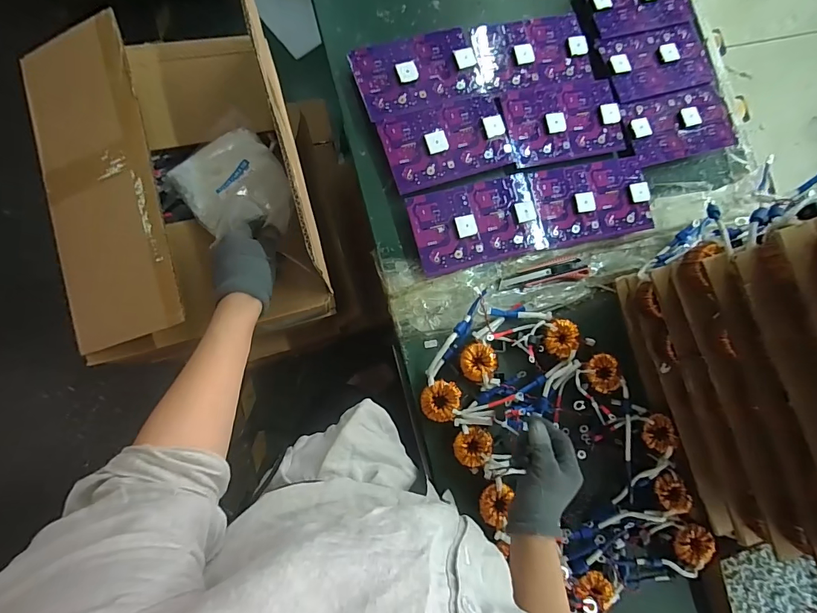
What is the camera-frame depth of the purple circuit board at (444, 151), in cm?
63.5
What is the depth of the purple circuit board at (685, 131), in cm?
69.5
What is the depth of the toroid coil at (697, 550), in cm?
60.2
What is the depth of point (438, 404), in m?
0.583
